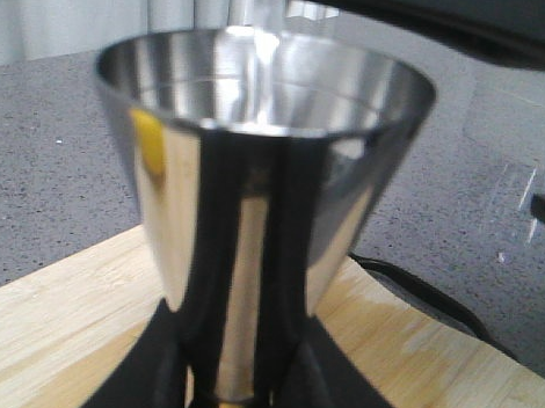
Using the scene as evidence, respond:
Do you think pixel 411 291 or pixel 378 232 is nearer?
pixel 411 291

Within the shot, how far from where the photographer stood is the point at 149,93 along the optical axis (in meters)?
0.093

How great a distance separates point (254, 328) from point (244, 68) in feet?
0.149

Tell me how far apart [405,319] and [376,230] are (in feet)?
0.339

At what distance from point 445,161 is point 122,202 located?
273 mm

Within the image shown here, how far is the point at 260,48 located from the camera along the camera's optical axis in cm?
9.9

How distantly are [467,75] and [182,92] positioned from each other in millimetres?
646

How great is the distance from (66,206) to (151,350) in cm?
29.8

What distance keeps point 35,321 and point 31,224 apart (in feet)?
0.338

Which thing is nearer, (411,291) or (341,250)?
(341,250)

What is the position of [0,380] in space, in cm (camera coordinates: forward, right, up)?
(23.3, -11.1, -7.2)

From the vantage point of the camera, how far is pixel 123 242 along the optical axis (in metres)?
0.315

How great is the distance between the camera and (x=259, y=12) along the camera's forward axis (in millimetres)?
96

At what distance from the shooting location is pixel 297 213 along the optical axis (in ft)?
0.227

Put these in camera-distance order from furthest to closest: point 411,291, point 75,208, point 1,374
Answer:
point 75,208
point 411,291
point 1,374

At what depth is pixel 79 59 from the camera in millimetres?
571

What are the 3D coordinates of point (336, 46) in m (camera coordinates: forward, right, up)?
(0.096, 0.011, 0.026)

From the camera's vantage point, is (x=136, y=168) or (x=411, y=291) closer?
(x=136, y=168)

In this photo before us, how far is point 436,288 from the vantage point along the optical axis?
0.335 meters

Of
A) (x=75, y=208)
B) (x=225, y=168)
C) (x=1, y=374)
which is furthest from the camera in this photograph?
(x=75, y=208)

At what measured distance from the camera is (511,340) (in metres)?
0.324

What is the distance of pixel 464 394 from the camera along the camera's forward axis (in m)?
0.264

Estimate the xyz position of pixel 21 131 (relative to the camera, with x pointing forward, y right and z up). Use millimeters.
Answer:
(436, -196, 57)
